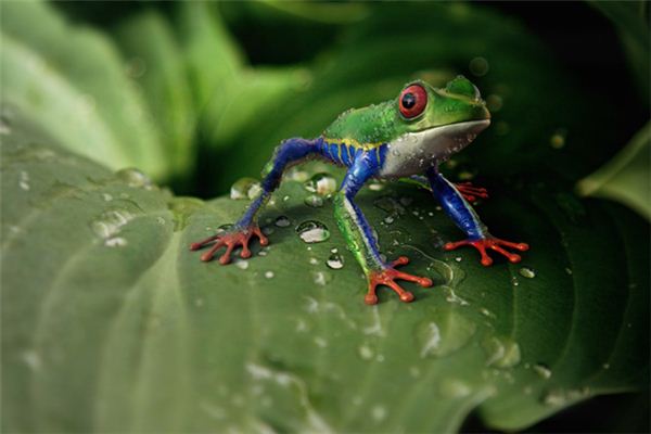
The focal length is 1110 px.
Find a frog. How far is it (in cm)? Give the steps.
Position in the image: (385, 157)
Opposite edges: (190, 249), (489, 122)
Span in pixels = sqrt((489 - 190)^2 + (249 - 122)^2) = 325 px
Actual span: about 5.2 cm
Depth = focal length * actual span / span in pixels = 1110 * 5.2 / 325 = 17.8 cm
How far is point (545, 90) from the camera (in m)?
0.263
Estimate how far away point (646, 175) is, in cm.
22.4
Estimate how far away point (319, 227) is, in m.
0.183
